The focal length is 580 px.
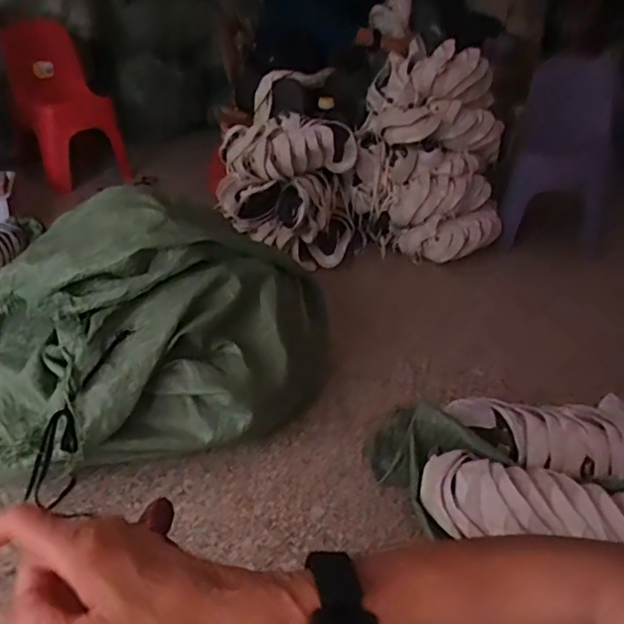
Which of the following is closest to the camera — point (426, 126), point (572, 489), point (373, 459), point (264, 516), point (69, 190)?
point (572, 489)

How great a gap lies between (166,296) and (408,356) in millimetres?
617

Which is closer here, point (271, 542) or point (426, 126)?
point (271, 542)

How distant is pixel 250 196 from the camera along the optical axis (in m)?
1.675

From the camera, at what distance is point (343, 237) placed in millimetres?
1776

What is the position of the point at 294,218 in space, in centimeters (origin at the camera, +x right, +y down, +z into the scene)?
(-4.9, -26.4, 164.1)

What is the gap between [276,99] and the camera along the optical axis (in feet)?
6.422

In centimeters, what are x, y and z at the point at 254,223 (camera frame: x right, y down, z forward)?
(-16.7, -26.0, 170.4)

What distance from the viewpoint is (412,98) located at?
64.31 inches

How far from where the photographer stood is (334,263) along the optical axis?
1702 mm

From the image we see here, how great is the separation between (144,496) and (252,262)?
1.499 feet

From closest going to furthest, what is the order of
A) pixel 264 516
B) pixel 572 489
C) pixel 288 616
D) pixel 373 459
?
1. pixel 288 616
2. pixel 572 489
3. pixel 264 516
4. pixel 373 459

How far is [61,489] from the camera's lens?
1029 mm

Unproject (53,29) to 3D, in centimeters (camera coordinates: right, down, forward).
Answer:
(-94.2, -102.8, 212.2)

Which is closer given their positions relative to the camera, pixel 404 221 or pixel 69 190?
pixel 404 221

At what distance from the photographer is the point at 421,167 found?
1685 millimetres

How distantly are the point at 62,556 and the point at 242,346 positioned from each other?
0.776 metres

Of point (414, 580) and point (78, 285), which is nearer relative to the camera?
point (414, 580)

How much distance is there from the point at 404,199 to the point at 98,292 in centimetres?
102.2

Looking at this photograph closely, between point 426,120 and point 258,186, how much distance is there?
50.1 cm

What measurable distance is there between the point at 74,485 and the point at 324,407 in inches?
19.25

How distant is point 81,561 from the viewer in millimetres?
299

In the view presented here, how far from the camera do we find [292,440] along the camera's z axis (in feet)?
3.828
